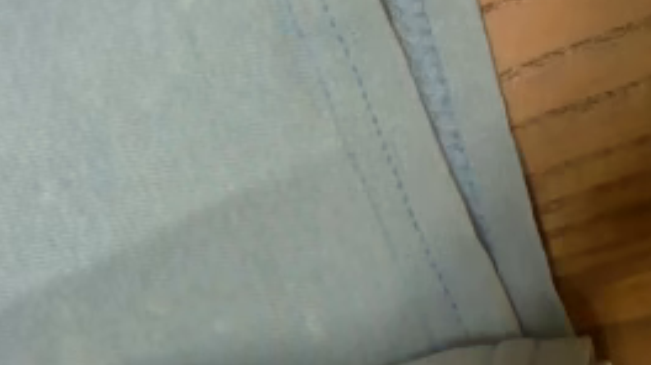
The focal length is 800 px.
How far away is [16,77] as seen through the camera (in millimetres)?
159

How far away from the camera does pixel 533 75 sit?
13.4cm

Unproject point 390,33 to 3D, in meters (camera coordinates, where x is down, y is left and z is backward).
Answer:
(-0.026, -0.012, -0.140)

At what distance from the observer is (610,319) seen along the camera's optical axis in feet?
0.436

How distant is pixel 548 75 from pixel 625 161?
0.78 inches

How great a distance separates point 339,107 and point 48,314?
6.8 centimetres

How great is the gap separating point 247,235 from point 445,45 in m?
0.049

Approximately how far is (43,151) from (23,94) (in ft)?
0.035

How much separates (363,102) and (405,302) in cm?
3.6

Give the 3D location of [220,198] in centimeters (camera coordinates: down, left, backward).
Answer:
(0.3, 1.8, -15.0)

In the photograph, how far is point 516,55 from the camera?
13.5 centimetres

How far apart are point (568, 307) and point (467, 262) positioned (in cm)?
1.9

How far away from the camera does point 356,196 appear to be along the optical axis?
14.4cm

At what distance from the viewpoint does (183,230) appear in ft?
0.501

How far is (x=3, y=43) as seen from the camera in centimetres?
15.9

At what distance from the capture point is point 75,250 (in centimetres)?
15.8

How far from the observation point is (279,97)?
0.480 ft

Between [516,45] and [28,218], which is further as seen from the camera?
[28,218]

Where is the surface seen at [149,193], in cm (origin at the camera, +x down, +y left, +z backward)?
(0.2, 3.1, -15.4)

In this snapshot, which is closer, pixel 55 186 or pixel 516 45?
pixel 516 45
